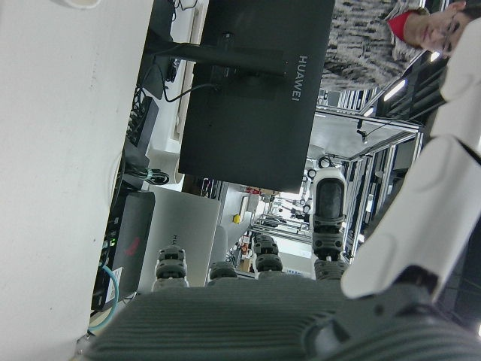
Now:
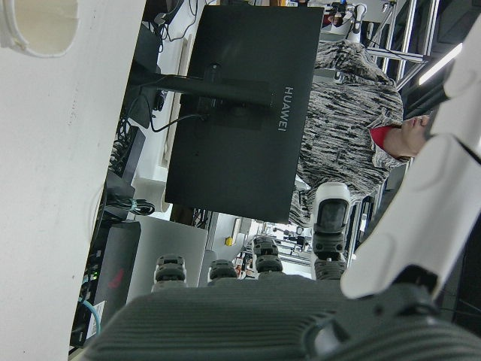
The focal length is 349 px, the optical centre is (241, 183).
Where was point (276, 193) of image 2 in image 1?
[290, 163]
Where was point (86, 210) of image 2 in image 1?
[105, 175]
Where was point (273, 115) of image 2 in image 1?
[286, 85]
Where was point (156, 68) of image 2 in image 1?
[169, 37]
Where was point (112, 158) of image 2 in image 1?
[128, 127]
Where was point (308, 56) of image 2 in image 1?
[322, 25]
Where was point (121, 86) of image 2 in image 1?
[138, 52]
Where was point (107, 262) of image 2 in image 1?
[124, 229]
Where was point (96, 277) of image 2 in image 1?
[114, 244]
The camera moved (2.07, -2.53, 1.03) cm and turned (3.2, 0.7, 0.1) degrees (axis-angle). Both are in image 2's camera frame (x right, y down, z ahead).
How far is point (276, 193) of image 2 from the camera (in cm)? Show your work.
Same point in image 1: (290, 163)
Lens distortion: small
Without the rotation = (290, 163) rotated by (-3.2, -0.7, -0.1) degrees = (286, 182)
Disparity in y = 182 - 193 = -11 px
Pixels from centre = 182 - 183 = -1 px
Depth = (focal length × move down - pixels from centre × move ahead) / disparity = (349 × (-2.53) - (-1) × 1.03) / (-11) = (-882.97 - (-1.03)) / (-11) = -881.94 / (-11) = 80.2 cm
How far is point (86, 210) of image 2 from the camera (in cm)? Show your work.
Same point in image 1: (105, 175)
Lens distortion: small
Without the rotation = (105, 175) rotated by (-3.2, -0.7, -0.1) degrees = (100, 195)
Disparity in y = 195 - 210 = -15 px
Pixels from centre = 195 - 183 = 12 px
Depth = (focal length × move down - pixels from centre × move ahead) / disparity = (349 × (-2.53) - 12 × 1.03) / (-15) = (-882.97 - 12.36) / (-15) = -895.33 / (-15) = 59.7 cm
